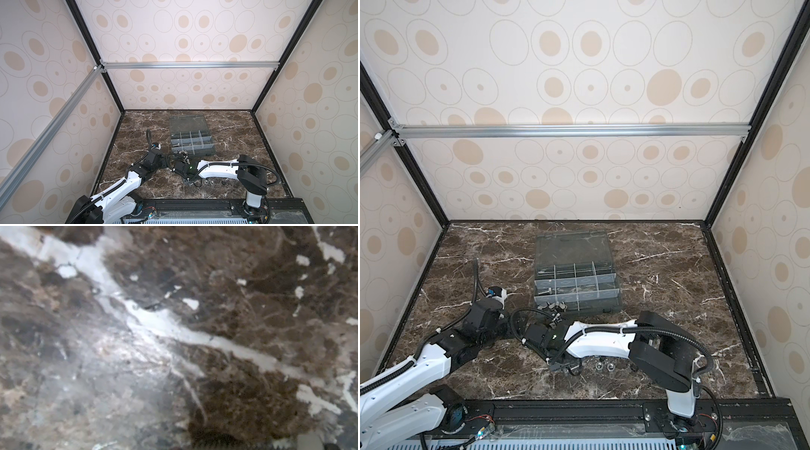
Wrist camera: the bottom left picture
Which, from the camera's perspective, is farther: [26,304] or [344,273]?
[26,304]

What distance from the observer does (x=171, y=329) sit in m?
0.098

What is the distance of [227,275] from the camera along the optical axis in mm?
88

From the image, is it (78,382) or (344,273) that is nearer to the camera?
(344,273)

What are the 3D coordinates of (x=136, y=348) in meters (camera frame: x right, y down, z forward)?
(-0.014, 0.003, 0.102)

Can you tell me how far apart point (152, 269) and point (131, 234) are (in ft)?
0.040

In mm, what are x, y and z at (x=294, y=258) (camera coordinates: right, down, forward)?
(40, -26, 81)

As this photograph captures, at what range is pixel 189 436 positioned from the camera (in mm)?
108

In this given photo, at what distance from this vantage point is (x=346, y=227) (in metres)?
0.075

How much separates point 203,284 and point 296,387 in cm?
5.1

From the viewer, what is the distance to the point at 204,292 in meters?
0.091

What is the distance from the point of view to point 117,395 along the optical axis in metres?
0.109

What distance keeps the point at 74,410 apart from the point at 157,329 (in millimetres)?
43

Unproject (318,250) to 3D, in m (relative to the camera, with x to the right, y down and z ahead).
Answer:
(0.048, -0.028, 0.079)

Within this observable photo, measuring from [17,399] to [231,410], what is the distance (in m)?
0.078

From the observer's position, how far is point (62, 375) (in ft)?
0.364

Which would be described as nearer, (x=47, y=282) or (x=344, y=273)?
(x=344, y=273)

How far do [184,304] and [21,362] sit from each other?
6.1cm

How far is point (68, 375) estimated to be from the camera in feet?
0.363

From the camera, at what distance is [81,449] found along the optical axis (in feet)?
0.389

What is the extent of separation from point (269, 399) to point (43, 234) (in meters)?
0.094
